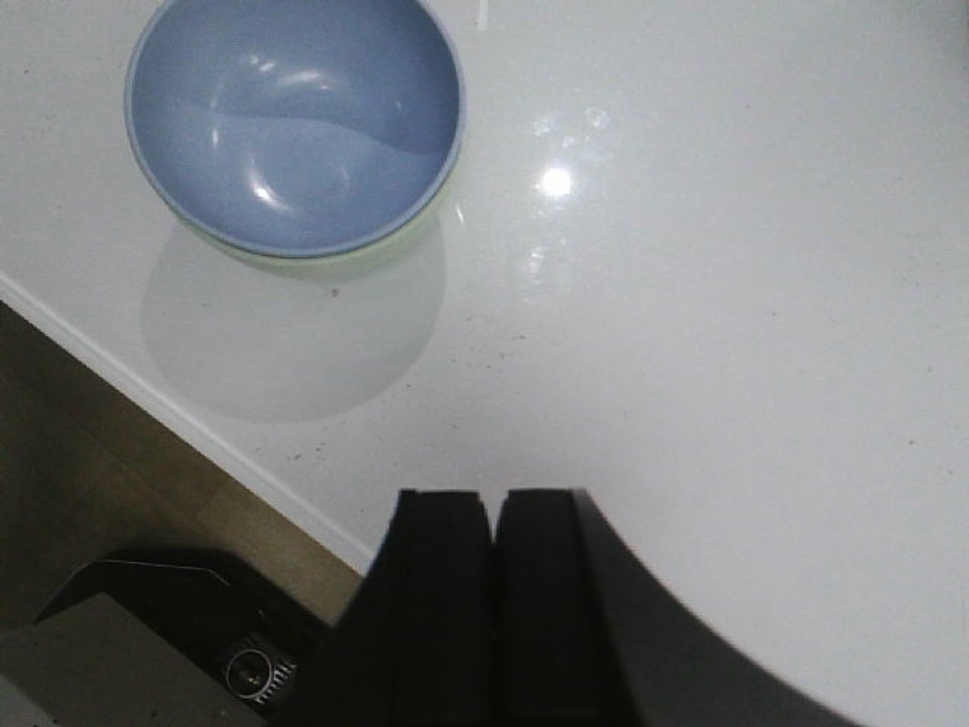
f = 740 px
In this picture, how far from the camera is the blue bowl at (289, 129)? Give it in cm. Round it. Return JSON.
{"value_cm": 36}
